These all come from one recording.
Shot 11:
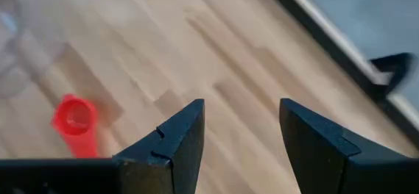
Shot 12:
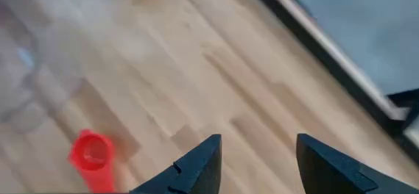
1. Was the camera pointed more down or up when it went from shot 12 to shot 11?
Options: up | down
down
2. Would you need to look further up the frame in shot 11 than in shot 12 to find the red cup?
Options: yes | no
yes
